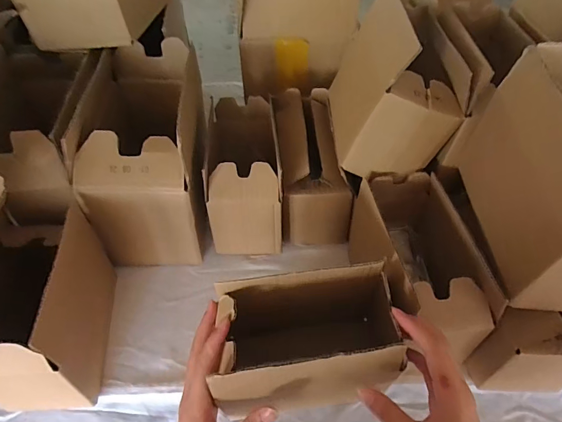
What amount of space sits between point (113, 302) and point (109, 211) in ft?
0.447

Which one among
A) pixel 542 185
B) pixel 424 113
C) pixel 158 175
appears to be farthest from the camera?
pixel 158 175

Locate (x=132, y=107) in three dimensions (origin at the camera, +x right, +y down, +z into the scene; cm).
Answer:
(-23.7, -16.5, 60.7)

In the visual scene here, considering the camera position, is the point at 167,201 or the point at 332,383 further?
the point at 167,201

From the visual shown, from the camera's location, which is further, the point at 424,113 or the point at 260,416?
the point at 424,113

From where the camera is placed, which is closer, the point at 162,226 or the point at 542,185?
the point at 542,185

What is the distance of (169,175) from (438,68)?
343 mm

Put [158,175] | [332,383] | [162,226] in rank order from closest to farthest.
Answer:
[332,383]
[158,175]
[162,226]

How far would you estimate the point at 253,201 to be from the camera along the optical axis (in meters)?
0.490

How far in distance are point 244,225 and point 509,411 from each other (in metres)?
0.386

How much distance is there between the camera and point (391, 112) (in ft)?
1.304

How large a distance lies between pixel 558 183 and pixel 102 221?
47.0 centimetres

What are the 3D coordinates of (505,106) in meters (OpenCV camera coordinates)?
(0.204, -0.095, 0.347)

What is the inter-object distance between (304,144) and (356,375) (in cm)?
29.8

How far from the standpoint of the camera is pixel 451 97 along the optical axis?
41.1 centimetres

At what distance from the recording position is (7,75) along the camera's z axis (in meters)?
0.557

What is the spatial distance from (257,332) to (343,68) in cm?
37.5

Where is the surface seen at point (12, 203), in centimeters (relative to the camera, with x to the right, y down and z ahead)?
(-31.6, -0.9, 45.0)

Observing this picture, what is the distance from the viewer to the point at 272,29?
588mm

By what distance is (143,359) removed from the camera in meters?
0.469

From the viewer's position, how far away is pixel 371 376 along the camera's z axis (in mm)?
339

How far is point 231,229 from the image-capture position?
519mm

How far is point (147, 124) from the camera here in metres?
0.630
